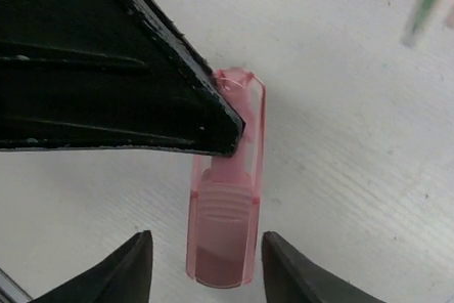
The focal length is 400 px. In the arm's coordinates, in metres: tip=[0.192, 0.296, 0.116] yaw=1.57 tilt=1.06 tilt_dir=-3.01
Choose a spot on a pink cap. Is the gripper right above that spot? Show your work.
Pink cap: at (225, 192)
Going straight down, the gripper lands at: (205, 226)
Error right in the image ≈ 0.010 m
Error up in the image ≈ 0.011 m
Image right, in the arm's axes = (cos(yaw), sin(yaw)) = (cos(1.57), sin(1.57)) = (0.001, 1.000)
Image up, in the arm's axes = (-sin(yaw), cos(yaw)) = (-1.000, 0.001)
Move = error right * image right + error up * image up = 0.010 * (0.001, 1.000) + 0.011 * (-1.000, 0.001) = (-0.011, 0.010) m
Goal = tip + move = (0.192, 0.296) + (-0.011, 0.010) = (0.181, 0.306) m
Length of the move = sqrt((-0.011)^2 + 0.010^2) = 0.015 m
Lined up (within 0.02 m)? 0.015 < 0.02, so yes
